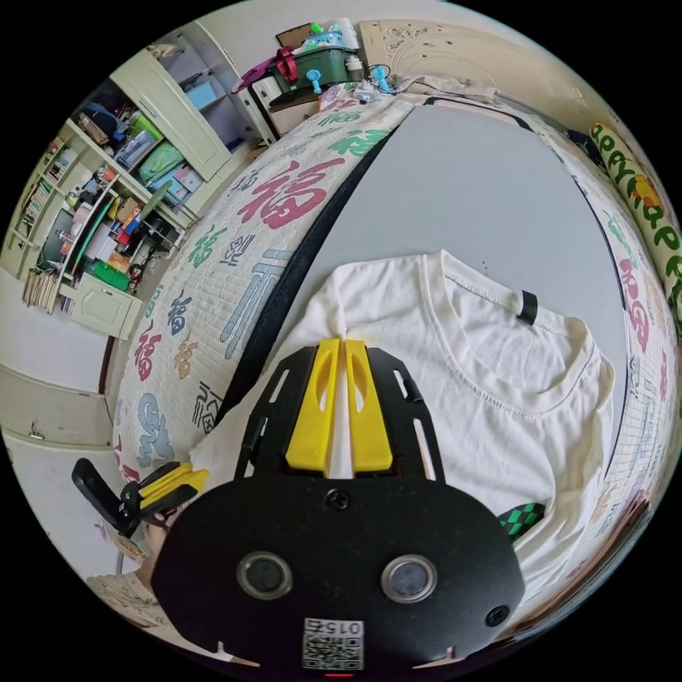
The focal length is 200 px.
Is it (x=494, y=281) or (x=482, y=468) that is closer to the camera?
(x=482, y=468)

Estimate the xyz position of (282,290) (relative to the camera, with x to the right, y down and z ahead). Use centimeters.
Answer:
(-7.4, -7.5, 26.0)

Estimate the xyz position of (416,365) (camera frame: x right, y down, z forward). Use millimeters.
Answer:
(75, 19, 180)

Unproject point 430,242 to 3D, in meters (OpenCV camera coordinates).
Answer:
(0.115, -0.127, 0.212)

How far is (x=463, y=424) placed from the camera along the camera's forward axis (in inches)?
6.07

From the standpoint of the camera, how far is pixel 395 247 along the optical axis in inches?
8.76

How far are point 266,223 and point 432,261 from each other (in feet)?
1.008

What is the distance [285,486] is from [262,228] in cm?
40.1

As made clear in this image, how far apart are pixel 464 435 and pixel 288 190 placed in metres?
0.509

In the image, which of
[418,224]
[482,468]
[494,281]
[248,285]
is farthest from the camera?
[248,285]

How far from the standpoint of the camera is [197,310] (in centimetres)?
31.8

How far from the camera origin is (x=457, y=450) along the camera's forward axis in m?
0.150

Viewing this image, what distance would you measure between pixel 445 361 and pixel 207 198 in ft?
8.106

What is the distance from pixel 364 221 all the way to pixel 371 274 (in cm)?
9.7

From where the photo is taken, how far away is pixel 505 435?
0.455ft

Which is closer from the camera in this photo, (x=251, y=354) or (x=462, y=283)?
(x=462, y=283)

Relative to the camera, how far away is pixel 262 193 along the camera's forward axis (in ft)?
1.234

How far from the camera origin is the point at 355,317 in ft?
0.684

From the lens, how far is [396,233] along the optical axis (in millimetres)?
228

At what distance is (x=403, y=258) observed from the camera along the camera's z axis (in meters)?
0.209

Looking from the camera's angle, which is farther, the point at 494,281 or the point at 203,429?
the point at 203,429

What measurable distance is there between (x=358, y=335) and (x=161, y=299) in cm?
51.9

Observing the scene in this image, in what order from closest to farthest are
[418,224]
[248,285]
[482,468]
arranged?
[482,468] < [418,224] < [248,285]
